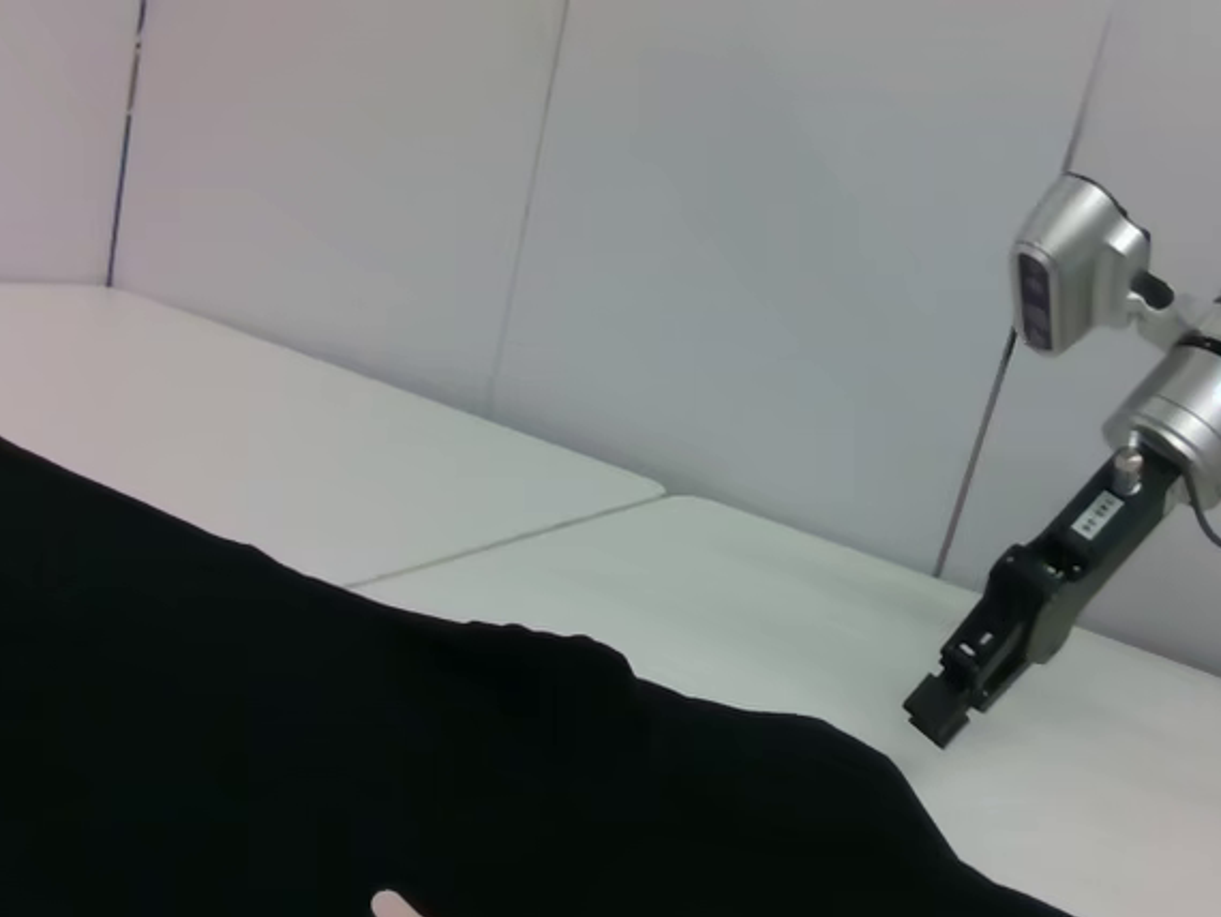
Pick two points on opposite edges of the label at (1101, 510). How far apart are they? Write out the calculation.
True size ≈ 2.2 cm
Edge pixels: (1081, 534), (1115, 495)
Size in pixels = sqrt((1115 - 1081)^2 + (534 - 495)^2) = 52 px
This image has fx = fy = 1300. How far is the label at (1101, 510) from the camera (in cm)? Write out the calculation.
Depth = focal length * true size / size in pixels = 1300 * 2.2 / 52 = 55.0 cm
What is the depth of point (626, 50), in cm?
92.3
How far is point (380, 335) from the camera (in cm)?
103.9
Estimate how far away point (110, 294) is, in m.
1.094
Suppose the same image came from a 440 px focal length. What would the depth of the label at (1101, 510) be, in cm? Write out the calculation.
Depth = focal length * true size / size in pixels = 440 * 2.2 / 52 = 18.6 cm
